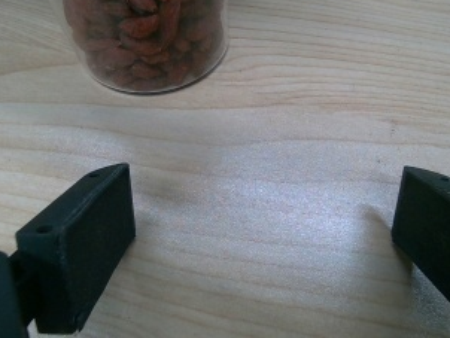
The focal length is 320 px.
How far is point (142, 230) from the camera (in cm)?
10.1
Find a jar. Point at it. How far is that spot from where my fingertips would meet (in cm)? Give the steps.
Where the fingertips would meet: pixel (260, 184), depth ≈ 11.2 cm
Jar: pixel (143, 27), depth ≈ 10.2 cm
Forward = object depth - fingertip depth = 10.2 - 11.2 = -1.0 cm
Right of the fingertips ≈ -3.8 cm
Down from the fingertips ≈ -5.0 cm
Distance = sqrt(forward^2 + right^2 + down^2) = sqrt((-1.0)^2 + (-3.8)^2 + (-5.0)^2) = 6.4 cm
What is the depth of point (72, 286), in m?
0.061
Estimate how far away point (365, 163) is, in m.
0.113
